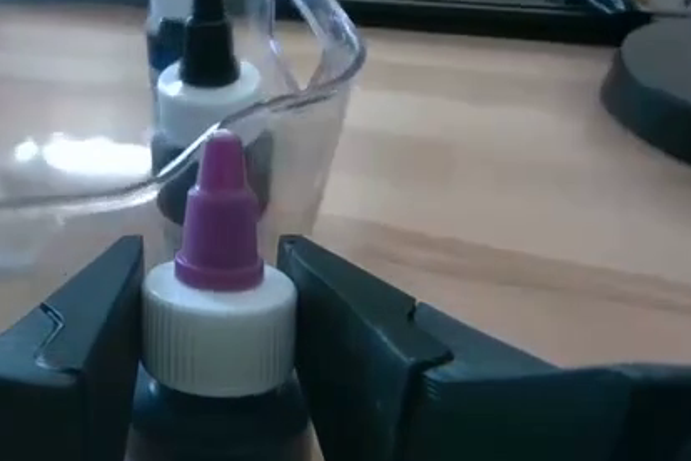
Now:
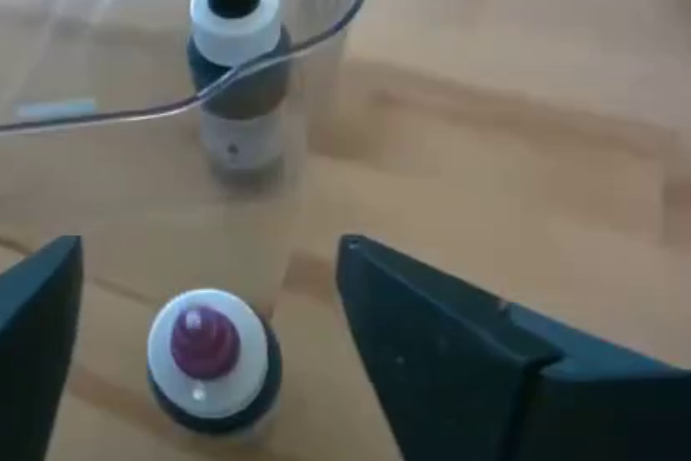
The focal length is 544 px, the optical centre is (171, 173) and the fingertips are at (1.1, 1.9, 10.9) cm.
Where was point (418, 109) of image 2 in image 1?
[409, 262]
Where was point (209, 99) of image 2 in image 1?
[174, 183]
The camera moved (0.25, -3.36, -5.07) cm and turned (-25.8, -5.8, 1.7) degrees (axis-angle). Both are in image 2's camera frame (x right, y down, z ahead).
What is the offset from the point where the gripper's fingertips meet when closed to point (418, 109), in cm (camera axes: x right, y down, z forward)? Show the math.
Match in image 1: (409, 262)
Lens distortion: small
Corrected for the turn = (409, 262) rotated by (25.8, 5.8, -1.7) degrees = (487, 1)
Disparity in y = 1 - 109 = -108 px
Pixels from centre = 1 - 173 = -172 px
Depth = (focal length * move down - pixels from centre * move ahead) / disparity = (544 * (-3.36) - (-172) * (-5.07)) / (-108) = (-1827.84 - 872.04) / (-108) = -2699.88 / (-108) = 25.0 cm
Right of the camera = (x - centre x) * depth / focal length = (418 - 171) * 25.0 / 544 = 11.4 cm
Down from the camera = (y - centre y) * depth / focal length = (109 - 173) * 25.0 / 544 = -2.9 cm
From the fingertips = (right, down, depth) - fingertips = (11.4, -2.9, 25.0) - (1.1, 1.9, 10.9) = (10.3, -4.8, 14.1) cm
If I closed now, would that point be between the fingertips? no
